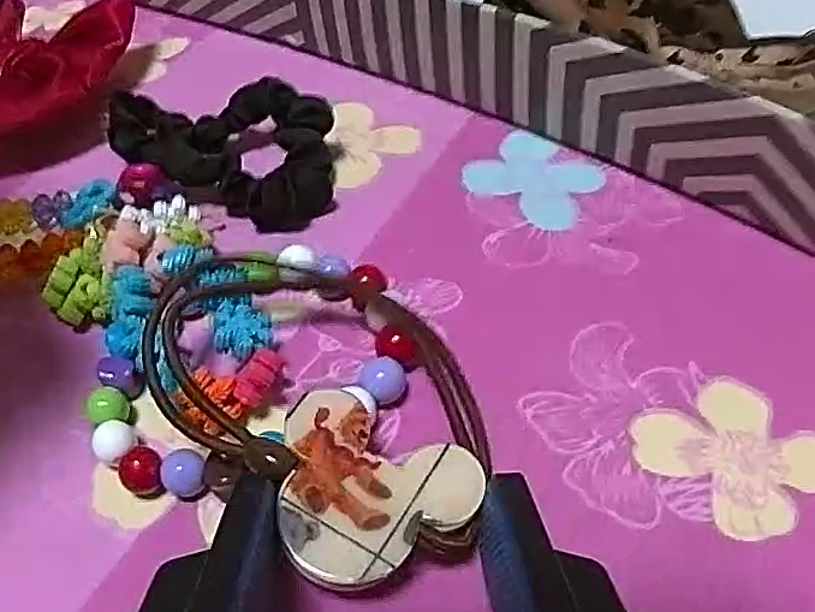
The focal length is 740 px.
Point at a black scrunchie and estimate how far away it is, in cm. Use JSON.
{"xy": [194, 153], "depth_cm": 19.4}
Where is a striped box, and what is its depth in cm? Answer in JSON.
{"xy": [735, 153], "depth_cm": 16.7}
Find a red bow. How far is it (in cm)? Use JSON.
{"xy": [41, 76], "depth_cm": 22.4}
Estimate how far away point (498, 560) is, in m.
0.106
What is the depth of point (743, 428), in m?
0.140
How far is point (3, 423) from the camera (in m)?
0.155
